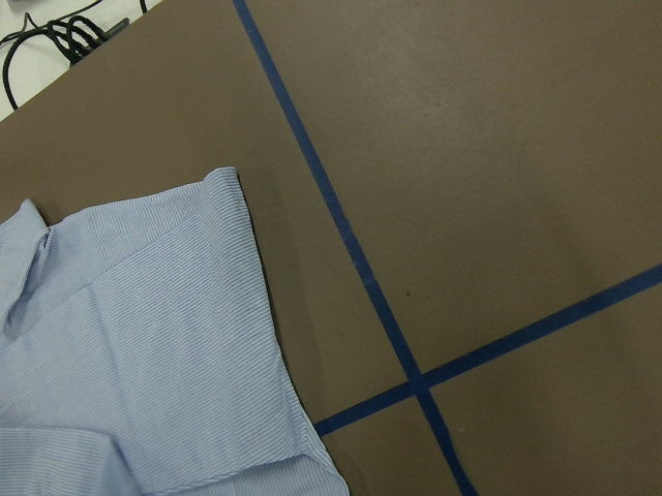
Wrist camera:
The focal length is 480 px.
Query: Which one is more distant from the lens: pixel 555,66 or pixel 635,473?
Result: Pixel 555,66.
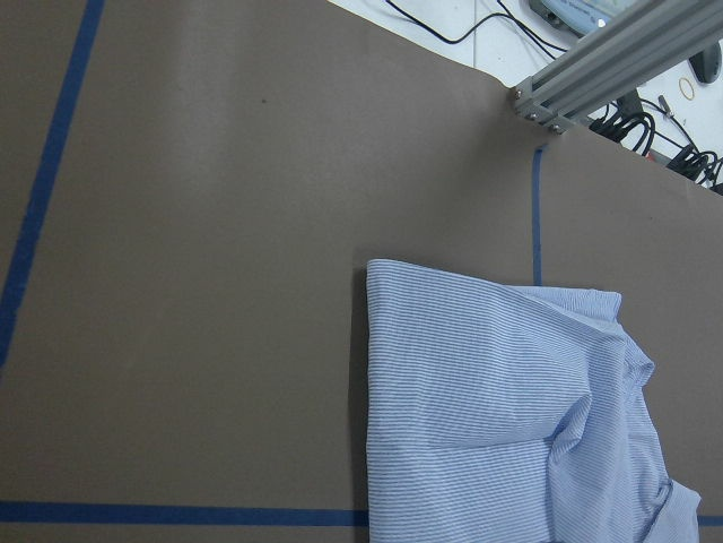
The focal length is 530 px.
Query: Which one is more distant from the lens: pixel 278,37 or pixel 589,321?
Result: Pixel 589,321.
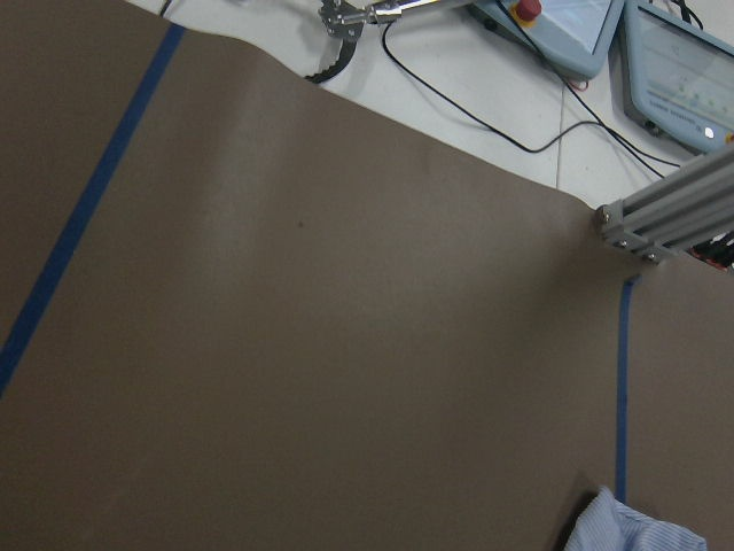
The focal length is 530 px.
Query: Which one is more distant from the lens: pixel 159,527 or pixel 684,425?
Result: Pixel 684,425.
